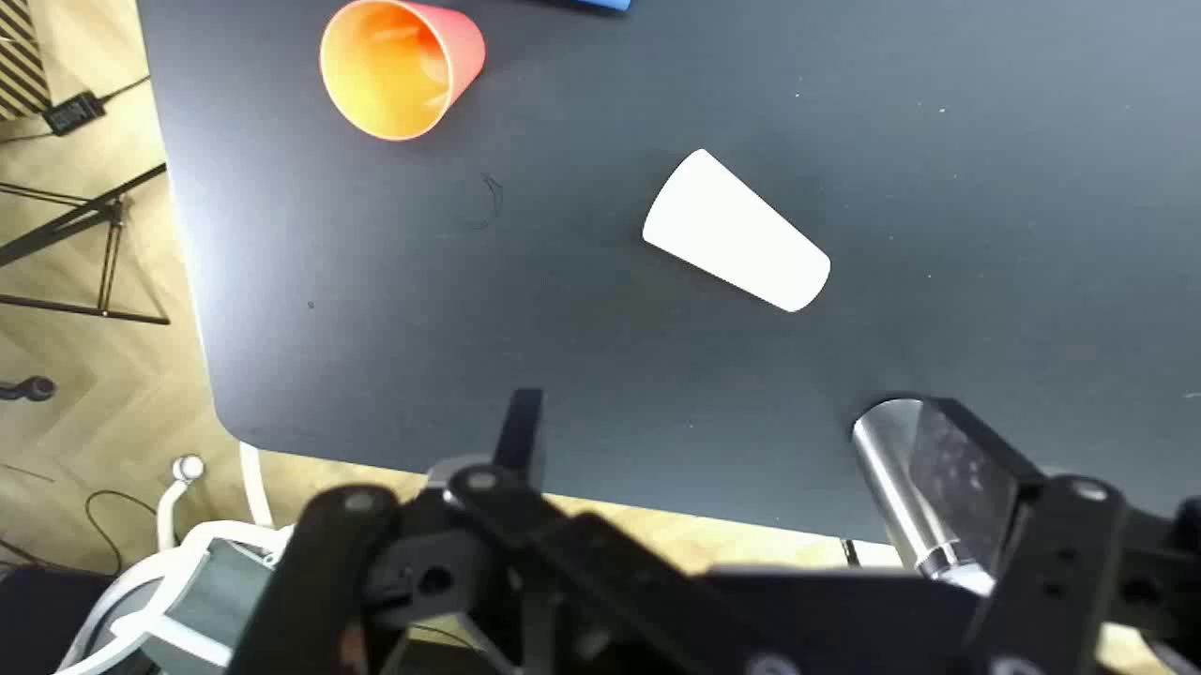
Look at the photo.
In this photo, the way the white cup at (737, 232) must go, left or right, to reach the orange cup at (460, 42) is left.
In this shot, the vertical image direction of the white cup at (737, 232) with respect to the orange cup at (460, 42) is down.
